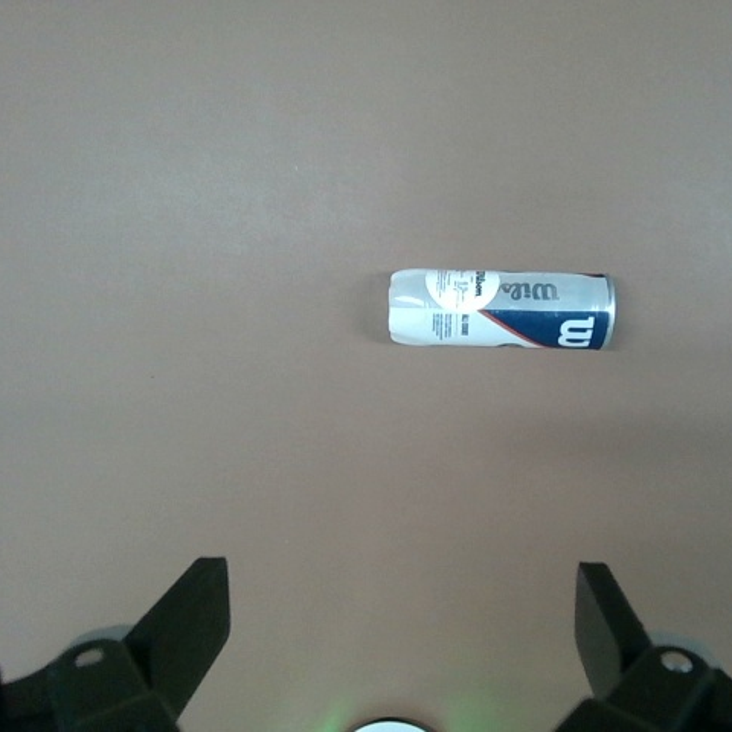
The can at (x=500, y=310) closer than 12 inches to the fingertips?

No

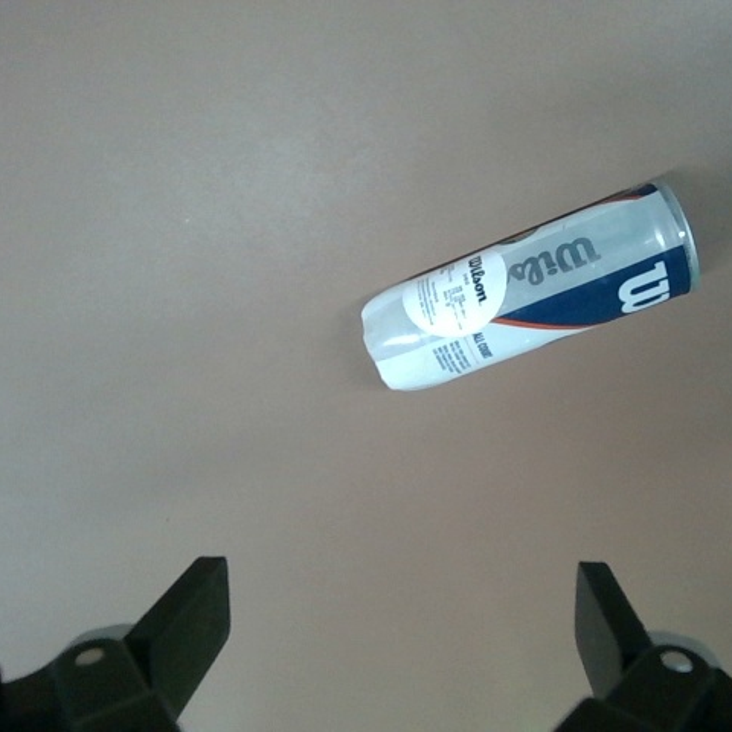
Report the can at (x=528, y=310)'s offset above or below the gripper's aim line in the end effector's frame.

Should be 3.3 inches up.

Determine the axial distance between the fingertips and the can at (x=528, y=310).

Approx. 8.2 inches.

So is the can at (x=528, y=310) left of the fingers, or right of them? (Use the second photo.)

Right, as far as I can tell.

